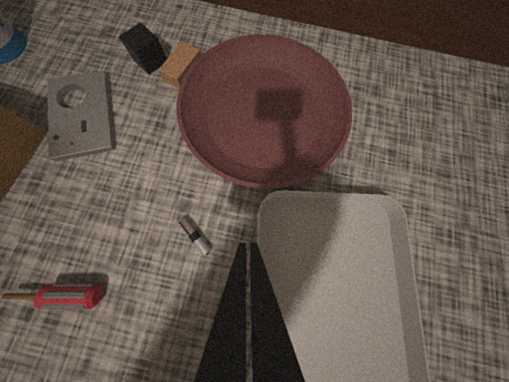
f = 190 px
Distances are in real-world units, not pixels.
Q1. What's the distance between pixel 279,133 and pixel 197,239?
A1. Around 0.15 m

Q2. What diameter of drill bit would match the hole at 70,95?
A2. Around 0.03 m

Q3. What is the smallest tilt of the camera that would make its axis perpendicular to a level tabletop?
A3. Around 13°

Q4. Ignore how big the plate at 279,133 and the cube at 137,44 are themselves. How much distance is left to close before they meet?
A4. Around 0.05 m

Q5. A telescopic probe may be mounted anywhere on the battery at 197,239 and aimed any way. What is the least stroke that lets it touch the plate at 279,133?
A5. Around 0.06 m

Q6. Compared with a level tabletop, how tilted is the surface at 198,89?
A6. Around 38°

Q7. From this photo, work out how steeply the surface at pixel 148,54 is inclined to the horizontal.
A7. Around 90°

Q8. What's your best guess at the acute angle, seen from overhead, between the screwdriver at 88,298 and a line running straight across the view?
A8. Around 1°

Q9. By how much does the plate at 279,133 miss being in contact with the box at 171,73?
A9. Around 0.01 m

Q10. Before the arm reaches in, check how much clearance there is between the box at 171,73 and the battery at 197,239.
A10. Around 0.16 m

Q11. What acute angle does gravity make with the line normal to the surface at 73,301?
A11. Around 9°

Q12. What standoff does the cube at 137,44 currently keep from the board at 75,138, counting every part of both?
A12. Around 0.04 m

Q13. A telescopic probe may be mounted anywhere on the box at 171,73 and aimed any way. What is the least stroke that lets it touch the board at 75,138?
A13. Around 0.07 m

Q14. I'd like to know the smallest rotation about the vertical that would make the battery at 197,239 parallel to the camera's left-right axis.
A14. Around 50°

